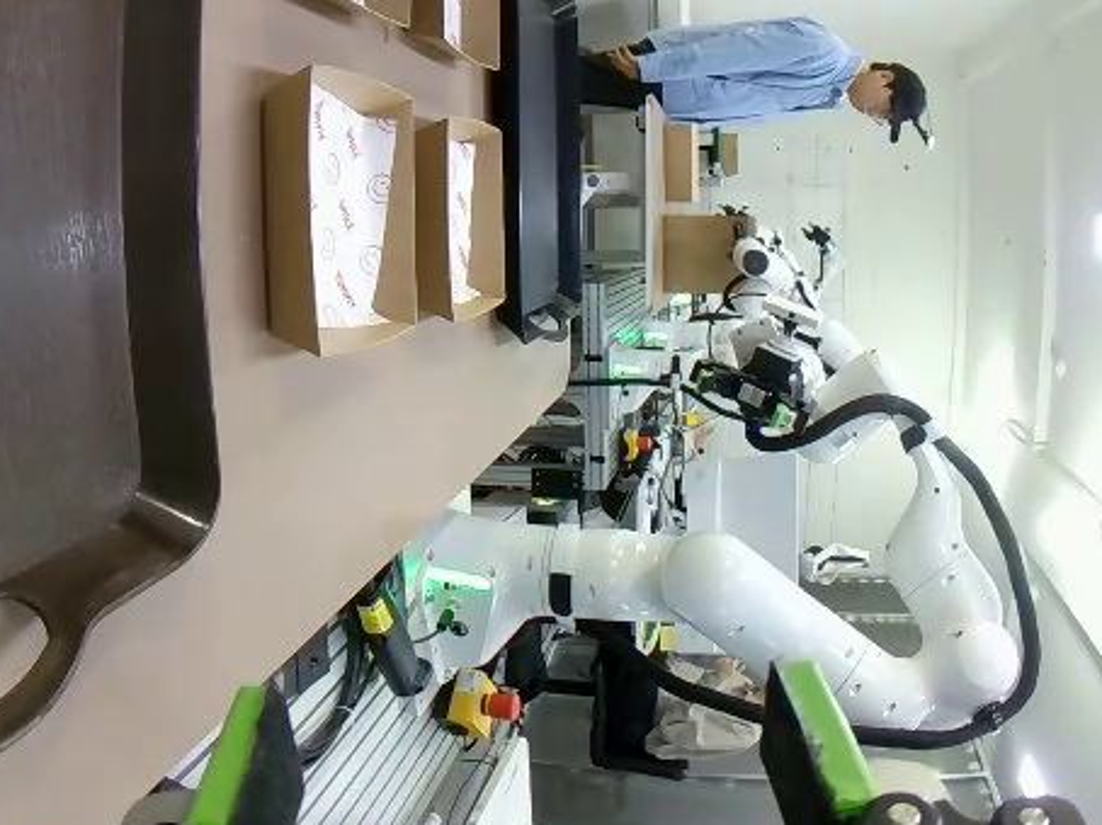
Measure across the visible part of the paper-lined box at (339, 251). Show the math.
Actual size ≈ 15.7 cm
Edges: (337, 68), (341, 352)
Apparent size = √((341 − 337)² + (352 − 68)²) = 284 px
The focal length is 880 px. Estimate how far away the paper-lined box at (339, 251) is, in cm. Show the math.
Depth = focal length × actual size ÷ apparent size = 880 × 15.7 ÷ 284 = 48.6 cm
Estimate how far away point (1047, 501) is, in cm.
368.1
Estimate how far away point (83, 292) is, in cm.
28.8
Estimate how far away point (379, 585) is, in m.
0.857
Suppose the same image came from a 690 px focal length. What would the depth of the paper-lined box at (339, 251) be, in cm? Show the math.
Depth = focal length × actual size ÷ apparent size = 690 × 15.7 ÷ 284 = 38.1 cm
